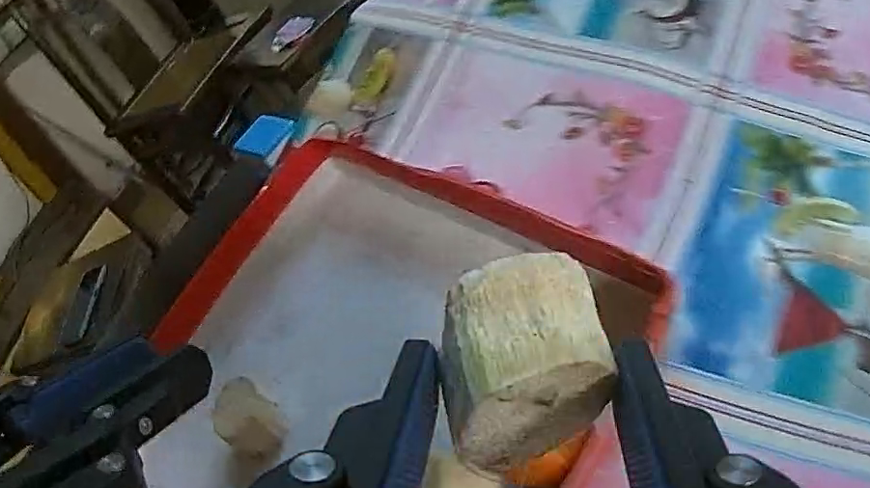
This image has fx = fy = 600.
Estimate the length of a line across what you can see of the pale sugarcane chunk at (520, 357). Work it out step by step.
Actual size ≈ 4.0 cm
Opposite edges: (490, 263), (549, 448)
Size in pixels = √((549 - 490)² + (448 - 263)²) = 194 px
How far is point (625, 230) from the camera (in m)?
0.24
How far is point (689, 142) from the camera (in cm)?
24.8
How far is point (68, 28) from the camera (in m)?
1.11
